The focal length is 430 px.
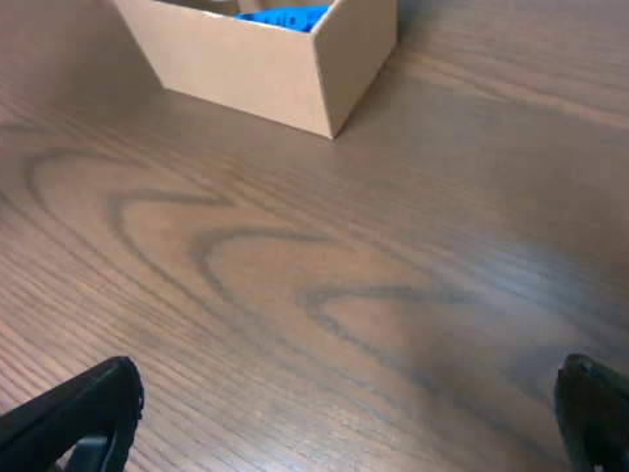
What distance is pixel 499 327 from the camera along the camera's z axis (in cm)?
25.8

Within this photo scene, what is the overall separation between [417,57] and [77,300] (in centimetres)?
35.2

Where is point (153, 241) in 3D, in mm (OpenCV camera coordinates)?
(-122, 4, 336)

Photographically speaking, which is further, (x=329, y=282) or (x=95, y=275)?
(x=95, y=275)

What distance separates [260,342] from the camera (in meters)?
0.280

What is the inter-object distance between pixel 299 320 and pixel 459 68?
268 mm

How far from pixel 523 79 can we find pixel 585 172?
0.108 m

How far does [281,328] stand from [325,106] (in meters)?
0.169

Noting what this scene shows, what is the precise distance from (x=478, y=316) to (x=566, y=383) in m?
0.184

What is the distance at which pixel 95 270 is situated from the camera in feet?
1.088

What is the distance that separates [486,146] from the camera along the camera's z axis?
12.91 inches

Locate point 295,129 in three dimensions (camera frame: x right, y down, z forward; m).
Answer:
(-0.016, -0.093, 0.371)

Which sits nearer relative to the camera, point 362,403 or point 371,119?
point 362,403

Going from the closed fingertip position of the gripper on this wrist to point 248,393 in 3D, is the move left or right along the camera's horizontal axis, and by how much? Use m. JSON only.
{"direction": "left", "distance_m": 0.047}

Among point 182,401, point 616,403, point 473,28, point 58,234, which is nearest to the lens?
point 616,403

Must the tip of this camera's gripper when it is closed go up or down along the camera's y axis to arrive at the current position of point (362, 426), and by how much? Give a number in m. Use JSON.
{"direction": "down", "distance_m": 0.076}

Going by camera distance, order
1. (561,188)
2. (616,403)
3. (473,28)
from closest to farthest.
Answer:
(616,403), (561,188), (473,28)

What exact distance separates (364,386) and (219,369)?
0.094 metres

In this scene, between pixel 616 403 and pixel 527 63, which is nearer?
pixel 616 403

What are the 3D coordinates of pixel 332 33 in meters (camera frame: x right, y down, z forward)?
(0.013, -0.140, 0.293)

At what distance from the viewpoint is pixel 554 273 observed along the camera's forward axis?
268 millimetres

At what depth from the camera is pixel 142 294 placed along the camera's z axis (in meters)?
0.314

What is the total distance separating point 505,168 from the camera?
31.5cm

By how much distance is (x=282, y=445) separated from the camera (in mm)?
247

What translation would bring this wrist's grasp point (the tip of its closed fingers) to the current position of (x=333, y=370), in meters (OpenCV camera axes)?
(0.006, 0.049, 0.169)

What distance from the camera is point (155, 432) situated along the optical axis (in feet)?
0.865

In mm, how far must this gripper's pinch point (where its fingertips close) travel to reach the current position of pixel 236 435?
187
